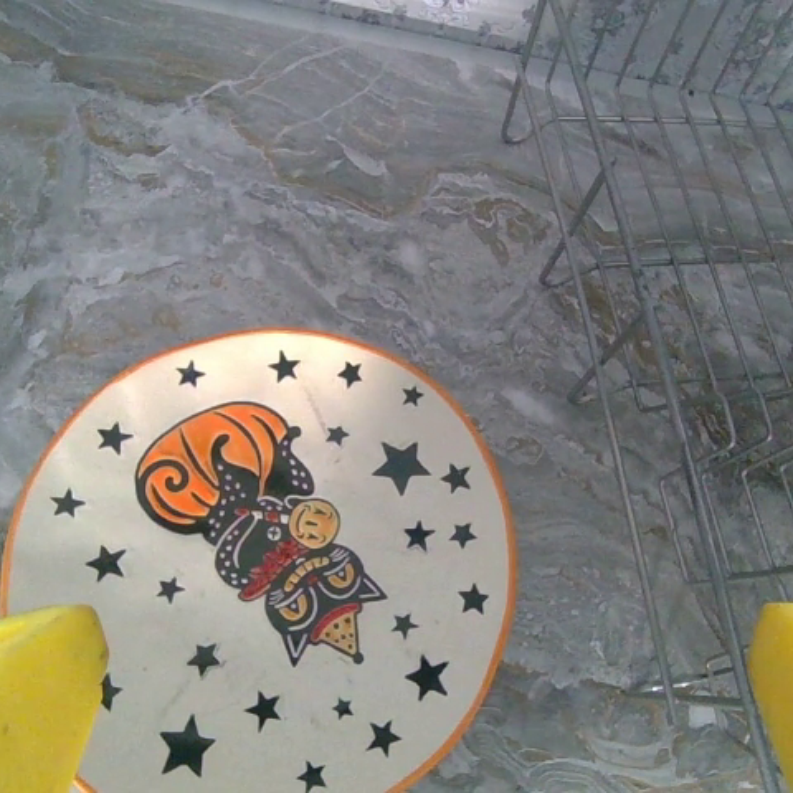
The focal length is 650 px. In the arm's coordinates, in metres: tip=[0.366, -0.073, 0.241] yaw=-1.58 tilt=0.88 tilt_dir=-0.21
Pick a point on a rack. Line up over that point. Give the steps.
Rack: at (737, 232)
Spot straight below the gripper: (317, 666)
Offset right in the picture ≈ 0.274 m
Offset up in the picture ≈ 0.279 m
Picture right, in the arm's axes = (cos(yaw), sin(yaw)) = (cos(-1.58), sin(-1.58)) = (-0.009, -1.000)
Picture up, in the arm's axes = (-sin(yaw), cos(yaw)) = (1.000, -0.009)
Move = offset right × picture right + offset up × picture up = 0.274 × (-0.009, -1.000) + 0.279 × (1.000, -0.009) = (0.277, -0.277) m
Goal = tip + move = (0.366, -0.073) + (0.277, -0.277) = (0.643, -0.350) m
Distance to move = √(0.277² + (-0.277)²) = 0.392 m
Lined up before the move (within 0.02 m)? 0.392 ≥ 0.02, so no
